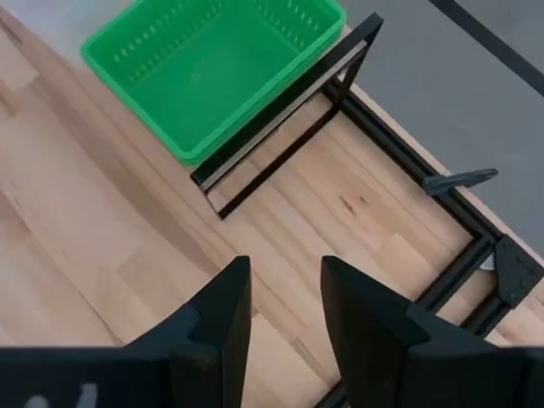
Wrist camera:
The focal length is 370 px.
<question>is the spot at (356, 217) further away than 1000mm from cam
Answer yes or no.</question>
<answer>no</answer>
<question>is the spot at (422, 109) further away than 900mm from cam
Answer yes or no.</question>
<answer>yes</answer>
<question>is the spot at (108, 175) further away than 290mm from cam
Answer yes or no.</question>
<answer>yes</answer>
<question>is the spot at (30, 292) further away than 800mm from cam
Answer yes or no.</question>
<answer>no</answer>
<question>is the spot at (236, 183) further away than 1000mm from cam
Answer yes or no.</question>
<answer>no</answer>
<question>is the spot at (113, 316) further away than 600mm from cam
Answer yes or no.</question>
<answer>no</answer>
